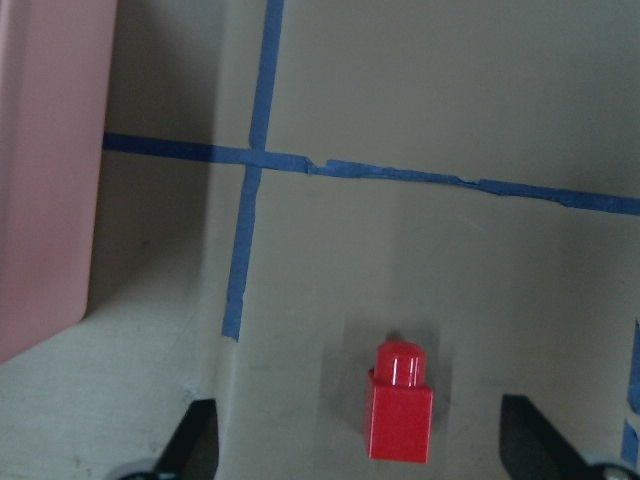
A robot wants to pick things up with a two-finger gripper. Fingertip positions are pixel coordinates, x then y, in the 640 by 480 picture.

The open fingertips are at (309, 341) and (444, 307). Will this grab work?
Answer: No

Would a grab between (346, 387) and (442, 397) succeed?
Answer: Yes

